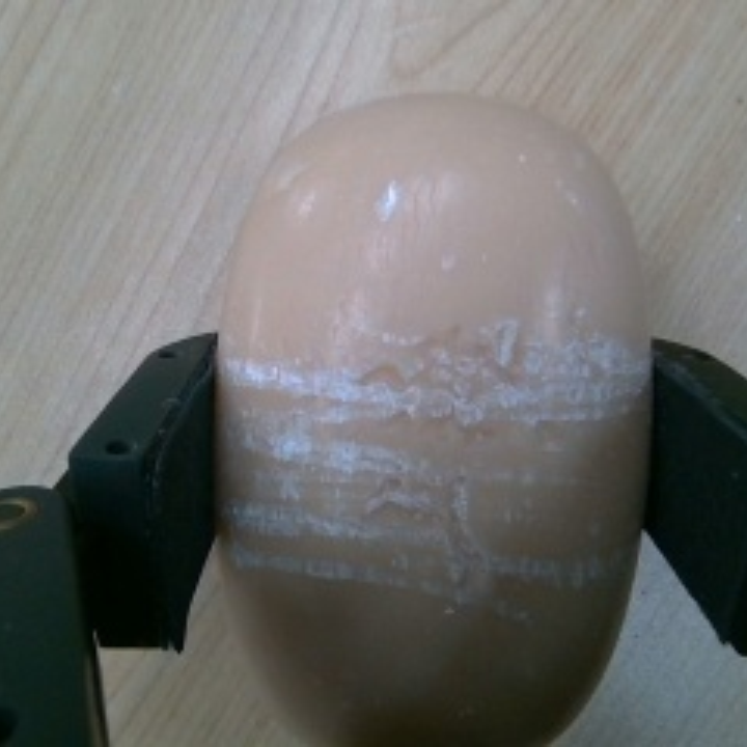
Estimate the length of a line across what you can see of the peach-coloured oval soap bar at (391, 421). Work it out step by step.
Actual size ~ 5.1 cm
Endpoints: (219, 421), (648, 421)
Apparent size = 648 - 219 = 429 px
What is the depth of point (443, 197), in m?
0.08
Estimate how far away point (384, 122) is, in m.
0.08
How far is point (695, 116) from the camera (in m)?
0.10
